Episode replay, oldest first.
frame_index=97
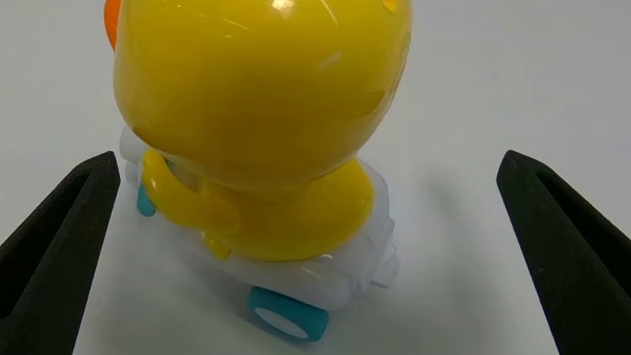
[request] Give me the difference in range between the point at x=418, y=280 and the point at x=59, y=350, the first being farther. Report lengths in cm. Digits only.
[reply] 9.7
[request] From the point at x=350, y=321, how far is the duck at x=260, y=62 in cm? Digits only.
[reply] 11.4
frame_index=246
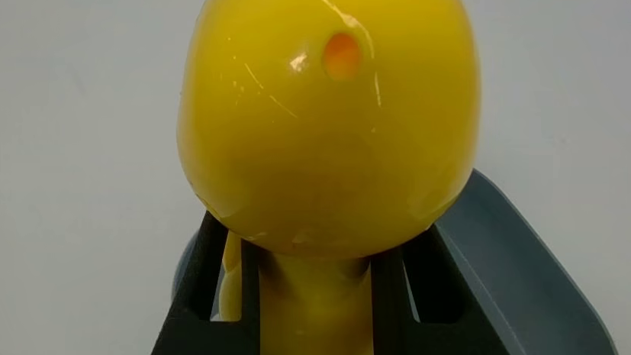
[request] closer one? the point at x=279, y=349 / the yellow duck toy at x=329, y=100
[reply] yellow duck toy at x=329, y=100
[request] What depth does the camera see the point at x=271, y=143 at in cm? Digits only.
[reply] 7.3
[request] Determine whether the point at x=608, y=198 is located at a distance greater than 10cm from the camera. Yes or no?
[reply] Yes
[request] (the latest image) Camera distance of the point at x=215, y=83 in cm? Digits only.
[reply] 7.5
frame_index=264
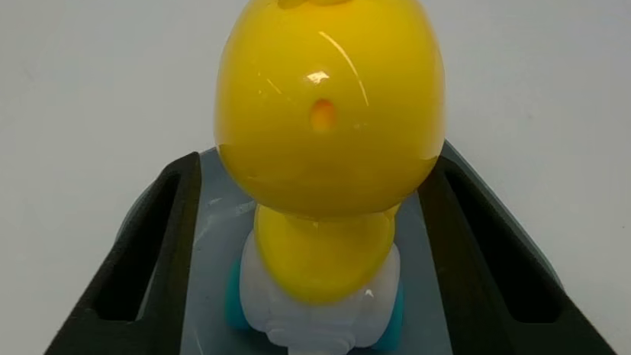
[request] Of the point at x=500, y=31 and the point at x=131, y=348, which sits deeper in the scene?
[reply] point at x=500, y=31
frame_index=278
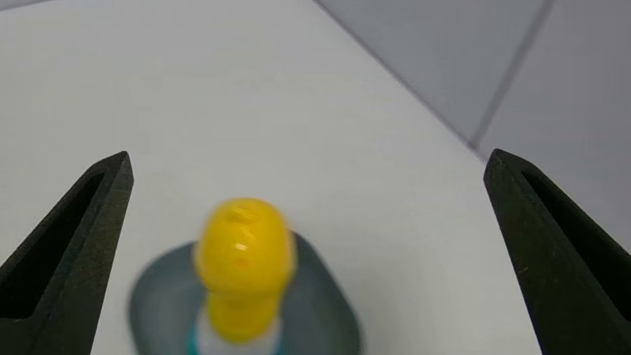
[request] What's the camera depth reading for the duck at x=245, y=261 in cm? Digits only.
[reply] 24.1
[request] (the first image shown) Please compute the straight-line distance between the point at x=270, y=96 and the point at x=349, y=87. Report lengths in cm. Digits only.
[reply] 1.3
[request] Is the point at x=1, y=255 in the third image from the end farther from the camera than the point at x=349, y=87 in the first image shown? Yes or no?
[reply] Yes
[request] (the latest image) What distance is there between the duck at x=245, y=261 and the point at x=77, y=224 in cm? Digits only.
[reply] 15.4
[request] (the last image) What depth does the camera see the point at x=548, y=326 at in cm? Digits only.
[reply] 9.6
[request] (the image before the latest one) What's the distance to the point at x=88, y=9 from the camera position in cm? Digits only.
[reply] 28.1
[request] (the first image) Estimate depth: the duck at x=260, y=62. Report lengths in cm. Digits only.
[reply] 7.8
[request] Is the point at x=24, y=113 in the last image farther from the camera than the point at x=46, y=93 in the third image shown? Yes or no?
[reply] Yes
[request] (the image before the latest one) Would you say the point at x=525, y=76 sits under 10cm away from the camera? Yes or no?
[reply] No
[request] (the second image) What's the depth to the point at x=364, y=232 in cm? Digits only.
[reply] 8.2
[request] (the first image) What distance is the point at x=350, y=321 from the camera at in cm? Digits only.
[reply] 16.8
